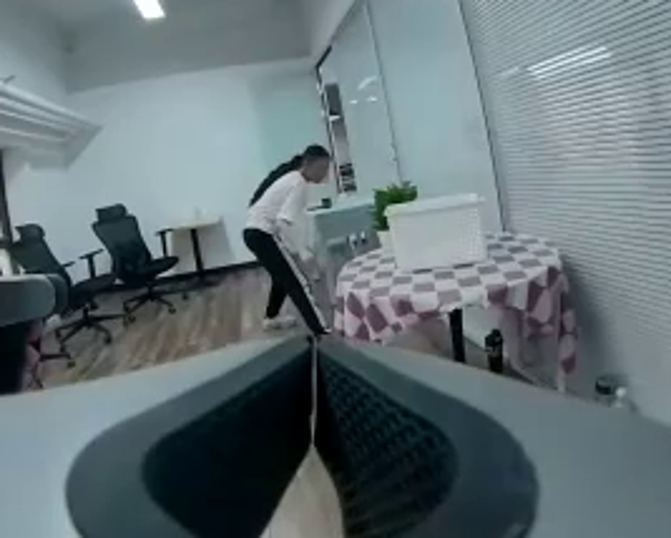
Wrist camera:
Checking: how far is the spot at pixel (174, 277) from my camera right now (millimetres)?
4341 millimetres
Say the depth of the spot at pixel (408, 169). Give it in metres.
2.472 metres
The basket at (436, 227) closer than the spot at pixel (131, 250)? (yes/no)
yes
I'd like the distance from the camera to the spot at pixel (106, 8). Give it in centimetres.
315.5 centimetres
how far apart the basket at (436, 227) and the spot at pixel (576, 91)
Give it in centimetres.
66.6 centimetres
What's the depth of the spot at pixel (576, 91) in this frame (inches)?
41.1 inches
